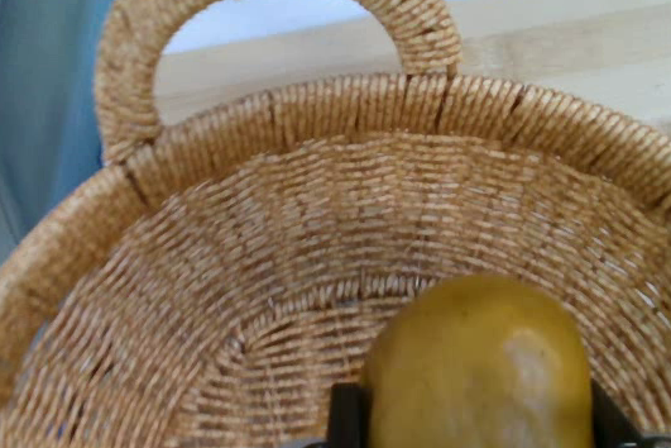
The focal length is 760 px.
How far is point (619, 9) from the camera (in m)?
0.31
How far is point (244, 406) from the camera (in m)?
0.28
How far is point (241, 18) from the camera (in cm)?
32.8
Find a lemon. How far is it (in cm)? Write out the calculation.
Pixel: (479, 409)
Opposite edges: (369, 420), (592, 400)
Apparent size = √((592 − 369)² + (420 − 400)²) = 224 px
Actual size ≈ 4.7 cm
Distance from the camera = focal length × actual size / apparent size = 760 × 4.7 / 224 = 15.9 cm
